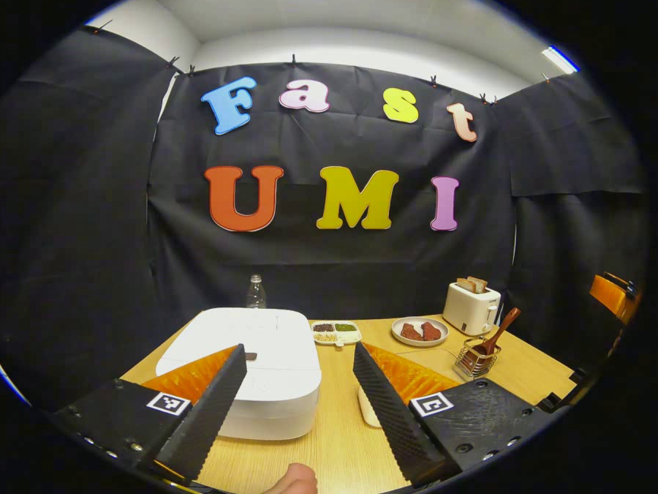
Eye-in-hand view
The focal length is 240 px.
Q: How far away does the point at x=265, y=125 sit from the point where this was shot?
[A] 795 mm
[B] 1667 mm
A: [A] 795 mm
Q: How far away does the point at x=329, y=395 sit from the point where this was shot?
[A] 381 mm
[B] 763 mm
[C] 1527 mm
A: [A] 381 mm
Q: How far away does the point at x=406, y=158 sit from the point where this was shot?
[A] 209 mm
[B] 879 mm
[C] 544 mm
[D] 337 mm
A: [B] 879 mm
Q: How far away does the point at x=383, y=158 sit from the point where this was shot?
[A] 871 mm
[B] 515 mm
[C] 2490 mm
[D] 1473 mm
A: [A] 871 mm
